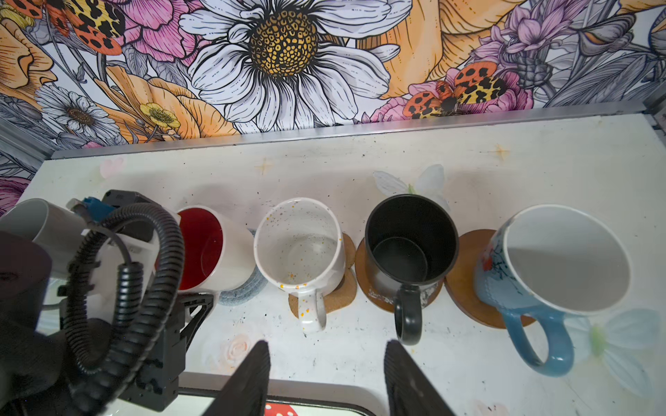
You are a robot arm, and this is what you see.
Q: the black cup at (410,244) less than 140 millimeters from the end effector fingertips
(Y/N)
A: N
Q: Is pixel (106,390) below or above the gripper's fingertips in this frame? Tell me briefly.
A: In the frame, pixel (106,390) is below the gripper's fingertips.
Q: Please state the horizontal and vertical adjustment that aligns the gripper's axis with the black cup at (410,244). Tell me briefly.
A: Move the gripper 109 millimeters right and 72 millimeters down.
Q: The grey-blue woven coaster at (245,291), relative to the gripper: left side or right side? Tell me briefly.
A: The answer is left.
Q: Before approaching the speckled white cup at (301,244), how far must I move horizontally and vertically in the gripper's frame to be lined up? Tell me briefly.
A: Move 32 millimeters left and 86 millimeters down.
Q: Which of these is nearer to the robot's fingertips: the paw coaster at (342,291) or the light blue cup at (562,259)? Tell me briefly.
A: Nearer: the paw coaster
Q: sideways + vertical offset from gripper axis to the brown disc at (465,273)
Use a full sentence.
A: It's 169 millimeters right and 92 millimeters down in the gripper's frame.
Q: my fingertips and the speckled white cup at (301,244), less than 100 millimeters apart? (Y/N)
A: N
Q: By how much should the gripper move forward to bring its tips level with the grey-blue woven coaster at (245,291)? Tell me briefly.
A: Around 182 millimeters forward.
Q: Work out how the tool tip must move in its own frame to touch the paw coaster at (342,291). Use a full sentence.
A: Move the gripper 23 millimeters right, 124 millimeters down and 166 millimeters forward.
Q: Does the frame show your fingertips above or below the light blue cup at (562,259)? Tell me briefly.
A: In the frame, the fingertips are below the light blue cup at (562,259).
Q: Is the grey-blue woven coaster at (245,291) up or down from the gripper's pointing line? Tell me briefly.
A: It's down.
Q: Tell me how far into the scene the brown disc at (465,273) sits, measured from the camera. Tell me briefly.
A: 280 millimeters from the camera.
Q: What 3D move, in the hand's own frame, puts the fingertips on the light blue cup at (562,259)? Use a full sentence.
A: Move the gripper 216 millimeters right, 37 millimeters down and 109 millimeters forward.
